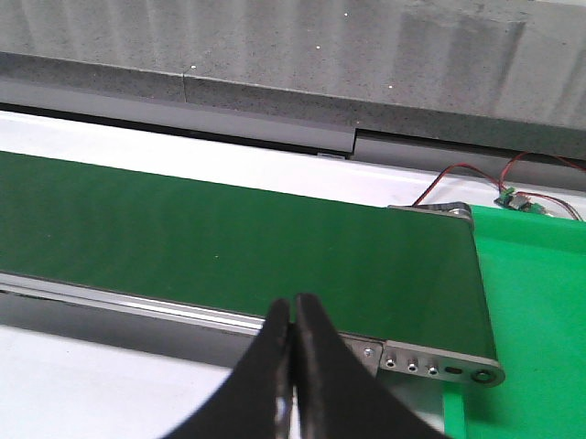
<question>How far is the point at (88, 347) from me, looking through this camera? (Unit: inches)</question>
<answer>14.9</answer>
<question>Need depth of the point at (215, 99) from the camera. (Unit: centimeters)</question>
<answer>58.4</answer>
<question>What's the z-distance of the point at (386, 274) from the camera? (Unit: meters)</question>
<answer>0.362</answer>
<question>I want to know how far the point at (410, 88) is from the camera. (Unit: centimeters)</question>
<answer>58.4</answer>
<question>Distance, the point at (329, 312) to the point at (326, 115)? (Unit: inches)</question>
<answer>12.1</answer>
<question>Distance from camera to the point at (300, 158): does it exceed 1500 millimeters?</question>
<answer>No</answer>
